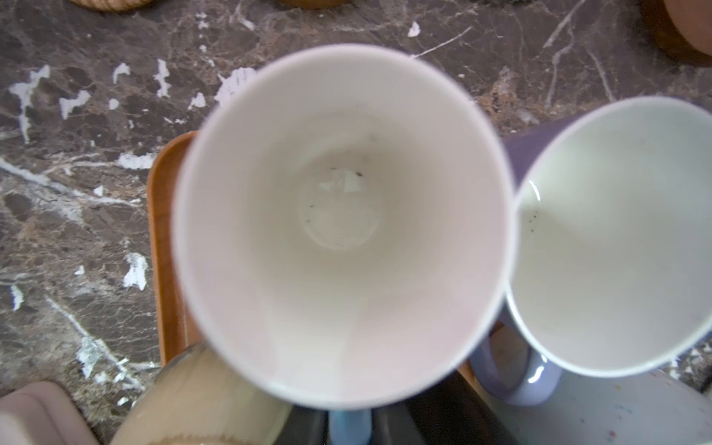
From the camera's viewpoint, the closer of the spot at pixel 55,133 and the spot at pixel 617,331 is the spot at pixel 617,331.
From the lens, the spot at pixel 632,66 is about 16.2 cm away.
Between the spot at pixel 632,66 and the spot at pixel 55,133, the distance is 36.8 cm.
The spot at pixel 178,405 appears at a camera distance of 9.3 cm.
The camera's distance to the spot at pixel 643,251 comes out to 10.3 cm.
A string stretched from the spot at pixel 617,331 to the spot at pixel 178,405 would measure 17.0 cm.
